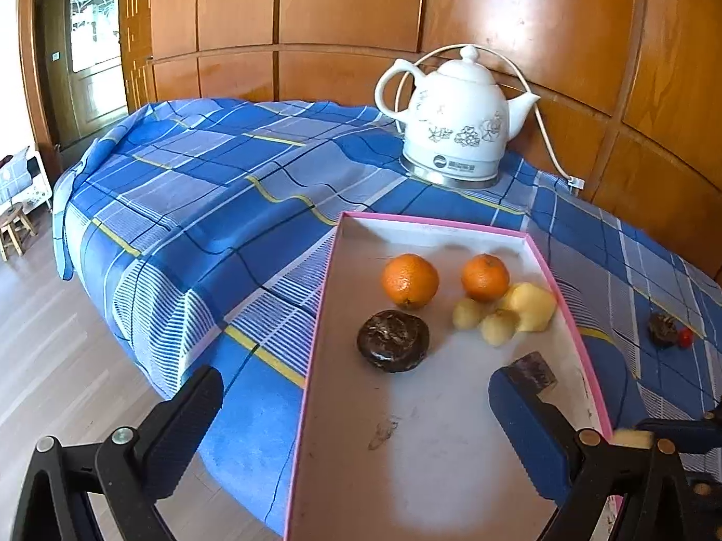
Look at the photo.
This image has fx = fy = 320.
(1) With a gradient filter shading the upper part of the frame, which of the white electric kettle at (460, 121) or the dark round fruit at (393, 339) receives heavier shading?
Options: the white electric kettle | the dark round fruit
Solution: the white electric kettle
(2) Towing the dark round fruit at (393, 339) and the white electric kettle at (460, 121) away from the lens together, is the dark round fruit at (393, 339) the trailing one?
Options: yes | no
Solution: yes
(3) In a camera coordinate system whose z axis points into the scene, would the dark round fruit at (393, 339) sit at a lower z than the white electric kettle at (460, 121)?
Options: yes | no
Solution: yes
